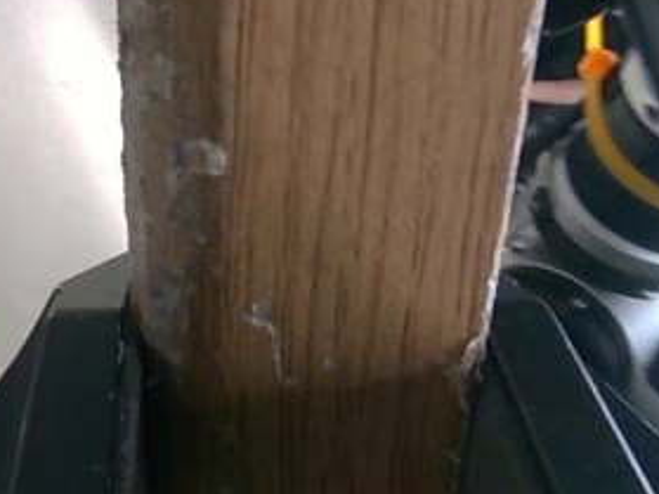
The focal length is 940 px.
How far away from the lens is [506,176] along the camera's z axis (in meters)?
0.068

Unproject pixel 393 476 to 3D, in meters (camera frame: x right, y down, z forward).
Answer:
(0.005, 0.019, 0.078)

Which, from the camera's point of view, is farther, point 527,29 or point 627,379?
point 627,379

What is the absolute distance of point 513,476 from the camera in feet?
0.223

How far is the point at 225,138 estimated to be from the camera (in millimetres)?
64

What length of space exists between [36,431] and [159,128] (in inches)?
0.91

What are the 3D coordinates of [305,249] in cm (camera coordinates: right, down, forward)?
(-0.2, 0.0, 6.7)

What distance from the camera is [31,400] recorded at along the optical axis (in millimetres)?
67

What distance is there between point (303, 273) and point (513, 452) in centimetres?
2.0

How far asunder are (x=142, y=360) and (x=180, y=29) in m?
0.028

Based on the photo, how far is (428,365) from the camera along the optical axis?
2.88 inches

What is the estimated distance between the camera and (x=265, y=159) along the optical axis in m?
0.064

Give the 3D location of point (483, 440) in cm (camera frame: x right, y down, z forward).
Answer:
(1.2, 1.5, 7.4)

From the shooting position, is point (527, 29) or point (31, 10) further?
point (31, 10)

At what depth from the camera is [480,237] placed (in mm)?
69

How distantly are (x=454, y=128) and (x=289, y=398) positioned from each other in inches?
0.95

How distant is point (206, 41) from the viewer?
2.42 inches

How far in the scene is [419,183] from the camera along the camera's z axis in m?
0.067

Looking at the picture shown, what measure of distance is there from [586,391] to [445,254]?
0.050ft
